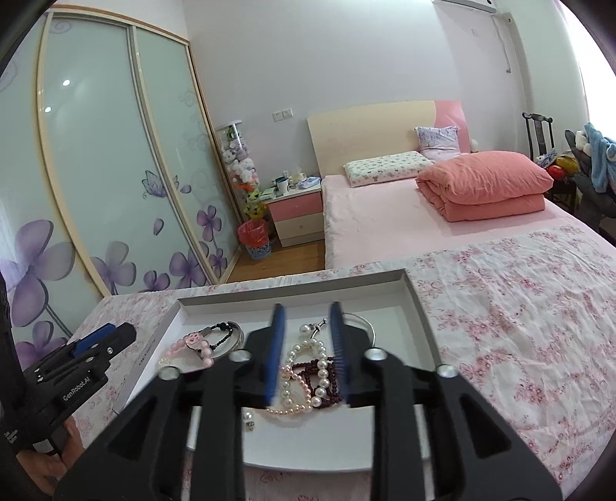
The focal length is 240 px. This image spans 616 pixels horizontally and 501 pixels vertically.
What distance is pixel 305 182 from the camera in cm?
192.5

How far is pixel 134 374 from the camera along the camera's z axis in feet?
0.667

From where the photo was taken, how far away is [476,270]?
0.867ft

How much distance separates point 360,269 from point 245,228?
1817 mm

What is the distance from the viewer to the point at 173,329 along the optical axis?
296 millimetres

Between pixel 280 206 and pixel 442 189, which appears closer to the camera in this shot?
pixel 442 189

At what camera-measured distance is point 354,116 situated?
1.778 m

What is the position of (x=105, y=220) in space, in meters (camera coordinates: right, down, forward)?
(-0.973, -0.144, 0.826)

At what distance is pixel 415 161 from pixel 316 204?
0.852m

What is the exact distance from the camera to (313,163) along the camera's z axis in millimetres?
2063

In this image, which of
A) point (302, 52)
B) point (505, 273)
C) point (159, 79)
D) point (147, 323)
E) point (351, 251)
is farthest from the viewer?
point (302, 52)

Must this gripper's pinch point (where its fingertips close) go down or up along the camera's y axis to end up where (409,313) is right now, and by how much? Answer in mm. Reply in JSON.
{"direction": "down", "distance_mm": 32}

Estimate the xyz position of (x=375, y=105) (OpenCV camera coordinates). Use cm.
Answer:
(58.1, -124.6, 171.5)

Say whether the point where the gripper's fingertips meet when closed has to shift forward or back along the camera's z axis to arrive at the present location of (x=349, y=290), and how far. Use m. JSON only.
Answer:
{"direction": "forward", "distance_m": 0.151}

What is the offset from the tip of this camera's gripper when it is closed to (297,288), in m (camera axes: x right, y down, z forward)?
(-0.014, 0.010, 0.162)

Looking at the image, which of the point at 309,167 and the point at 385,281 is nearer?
the point at 385,281

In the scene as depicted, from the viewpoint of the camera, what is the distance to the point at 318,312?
0.280 metres

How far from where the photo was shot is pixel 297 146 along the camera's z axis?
6.559ft

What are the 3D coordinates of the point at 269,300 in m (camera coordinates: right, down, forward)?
(-0.049, 0.065, 0.300)

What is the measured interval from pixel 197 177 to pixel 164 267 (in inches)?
31.72

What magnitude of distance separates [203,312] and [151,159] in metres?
1.373

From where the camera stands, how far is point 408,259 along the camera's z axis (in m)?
0.332

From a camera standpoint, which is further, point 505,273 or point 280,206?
point 280,206

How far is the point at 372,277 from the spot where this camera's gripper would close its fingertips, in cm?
16.2

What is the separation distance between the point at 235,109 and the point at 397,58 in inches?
62.04

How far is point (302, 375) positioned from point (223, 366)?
164 mm

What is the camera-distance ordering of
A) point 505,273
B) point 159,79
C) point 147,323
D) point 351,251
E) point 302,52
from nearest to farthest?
1. point 505,273
2. point 147,323
3. point 351,251
4. point 159,79
5. point 302,52
